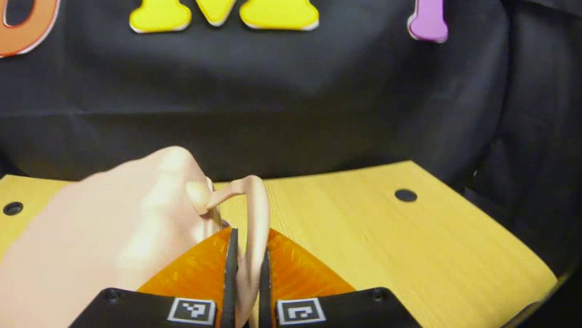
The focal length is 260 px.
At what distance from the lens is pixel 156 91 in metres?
0.348

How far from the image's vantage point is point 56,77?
278 millimetres

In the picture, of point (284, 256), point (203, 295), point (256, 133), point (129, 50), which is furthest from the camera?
point (256, 133)

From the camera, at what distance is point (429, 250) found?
33.7 centimetres

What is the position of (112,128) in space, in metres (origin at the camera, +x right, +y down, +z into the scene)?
(-0.305, -0.057, 0.359)

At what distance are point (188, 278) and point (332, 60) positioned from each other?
0.395m

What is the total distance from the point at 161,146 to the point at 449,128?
0.606 metres

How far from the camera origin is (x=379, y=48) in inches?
15.05

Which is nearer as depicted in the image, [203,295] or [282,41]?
[203,295]

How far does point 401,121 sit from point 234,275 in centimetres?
48.2

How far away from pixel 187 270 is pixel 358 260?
11.58 inches

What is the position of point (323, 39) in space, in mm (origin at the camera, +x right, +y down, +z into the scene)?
(57, -220, 361)

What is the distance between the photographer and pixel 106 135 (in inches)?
14.31

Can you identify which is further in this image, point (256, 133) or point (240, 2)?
point (256, 133)

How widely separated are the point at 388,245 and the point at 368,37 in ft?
1.235

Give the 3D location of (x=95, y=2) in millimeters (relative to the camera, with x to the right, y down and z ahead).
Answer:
(-307, -278, 237)

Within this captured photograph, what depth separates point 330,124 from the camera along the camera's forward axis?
44.8cm

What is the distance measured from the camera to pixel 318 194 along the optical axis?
46.1cm

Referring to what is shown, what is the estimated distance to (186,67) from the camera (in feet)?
1.113

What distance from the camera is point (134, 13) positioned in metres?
0.268

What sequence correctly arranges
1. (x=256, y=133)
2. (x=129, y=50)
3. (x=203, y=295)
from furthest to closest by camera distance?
(x=256, y=133) → (x=129, y=50) → (x=203, y=295)

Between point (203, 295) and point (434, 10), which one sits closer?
point (203, 295)

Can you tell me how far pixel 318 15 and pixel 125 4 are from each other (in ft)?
1.024
